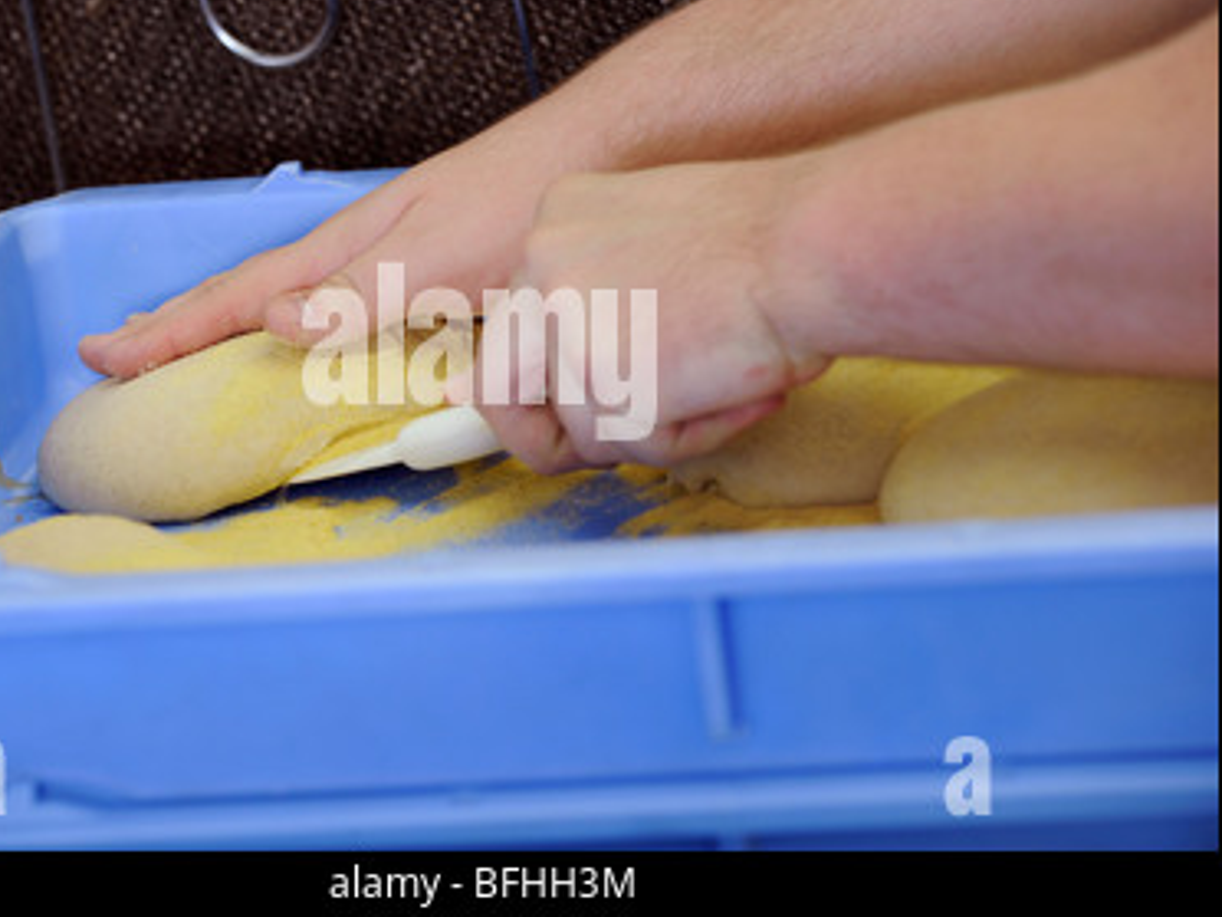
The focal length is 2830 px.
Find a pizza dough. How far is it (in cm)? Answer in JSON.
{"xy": [225, 425], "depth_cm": 100.7}
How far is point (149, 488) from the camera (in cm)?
100.6
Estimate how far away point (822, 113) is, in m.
1.00
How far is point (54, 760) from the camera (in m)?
0.81
